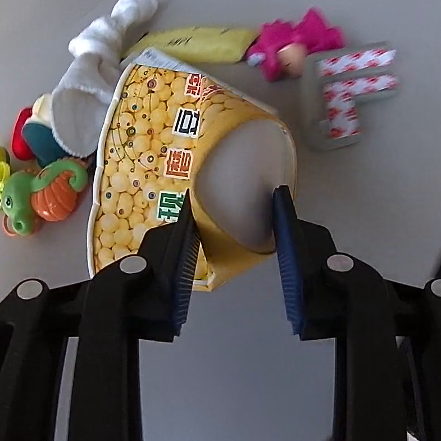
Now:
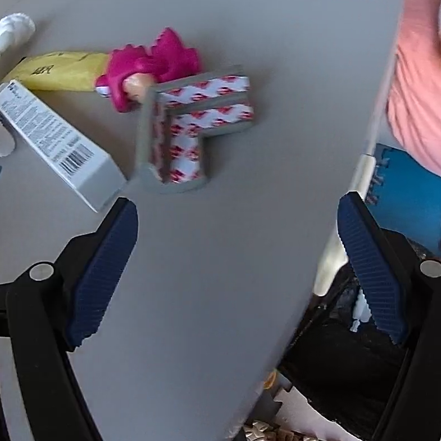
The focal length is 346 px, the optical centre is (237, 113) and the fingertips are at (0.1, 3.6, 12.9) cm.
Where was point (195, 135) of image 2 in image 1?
[349, 99]
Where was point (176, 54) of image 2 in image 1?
[322, 31]
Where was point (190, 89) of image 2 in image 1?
[345, 59]
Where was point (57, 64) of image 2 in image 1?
[195, 37]
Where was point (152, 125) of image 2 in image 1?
[315, 88]
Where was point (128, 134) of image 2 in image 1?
[279, 100]
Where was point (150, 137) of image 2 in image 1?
[315, 97]
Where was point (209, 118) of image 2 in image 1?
[358, 86]
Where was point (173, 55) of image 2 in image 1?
[320, 31]
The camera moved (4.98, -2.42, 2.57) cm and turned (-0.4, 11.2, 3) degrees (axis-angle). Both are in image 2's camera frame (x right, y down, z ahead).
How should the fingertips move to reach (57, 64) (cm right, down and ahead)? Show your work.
In image 1: (195, 37)
Lens distortion: too large to triangulate
Depth ≈ 24.8 cm
Right of the camera ≈ -14.4 cm
Down from the camera ≈ -4.0 cm
From the fingertips = (right, down, depth) - fingertips = (-14.4, -4.0, 24.8) - (0.1, 3.6, 12.9) = (-14.5, -7.6, 11.9) cm
Would the fingertips close on that exact spot? no
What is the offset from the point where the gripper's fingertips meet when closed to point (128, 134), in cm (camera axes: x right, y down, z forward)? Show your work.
In image 1: (279, 100)
Lens distortion: small
Without the rotation = (279, 100) rotated by (0.4, -11.2, -3) degrees = (210, 97)
Parallax in x = 210 - 128 = 82 px
Pixels from centre = 210 - 237 = -27 px
Depth = (focal length * move right - pixels from centre * move ahead) / parallax = (346 * 4.98 - (-27) * 2.57) / 82 = (1723.08 - (-69.39)) / 82 = 1792.47 / 82 = 21.9 cm
Right of the camera ≈ -7.1 cm
Down from the camera ≈ 1.4 cm
From the fingertips = (right, down, depth) - fingertips = (-7.1, 1.4, 21.9) - (0.1, 3.6, 12.9) = (-7.2, -2.2, 9.0) cm
Would the fingertips close on that exact spot? no
